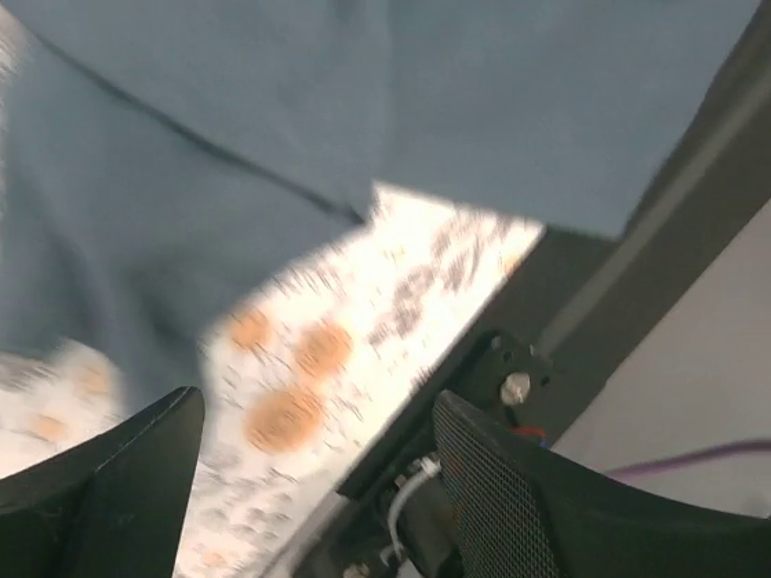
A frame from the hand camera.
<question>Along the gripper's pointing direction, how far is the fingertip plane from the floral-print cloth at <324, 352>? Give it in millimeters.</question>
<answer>Something like 74 millimeters.</answer>
